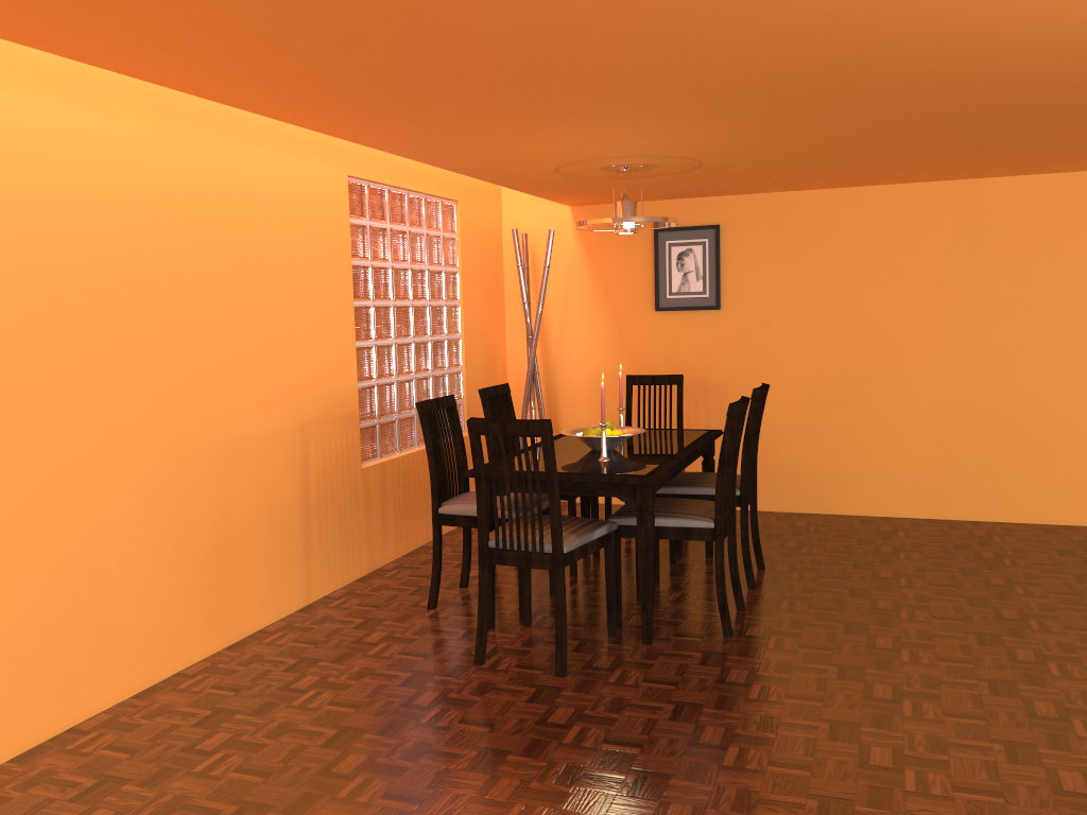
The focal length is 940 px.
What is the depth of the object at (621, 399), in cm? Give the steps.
Opposite edges: (622, 364), (621, 427)
Physical span ≈ 26.6 cm
Span in the image = √((622 − 621)² + (427 − 364)²) = 63 px
Distance = focal length × physical span ÷ span in the image = 940 × 26.6 ÷ 63 = 396.9 cm
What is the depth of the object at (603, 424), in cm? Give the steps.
Opposite edges: (604, 376), (604, 466)
Physical span ≈ 32.7 cm
Span in the image = 466 − 376 = 90 px
Distance = focal length × physical span ÷ span in the image = 940 × 32.7 ÷ 90 = 341.5 cm
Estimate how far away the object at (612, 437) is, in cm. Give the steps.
Opposite edges: (561, 432), (644, 432)
Physical span ≈ 32.9 cm
Span in the image = 644 − 561 = 83 px
Distance = focal length × physical span ÷ span in the image = 940 × 32.9 ÷ 83 = 372.6 cm
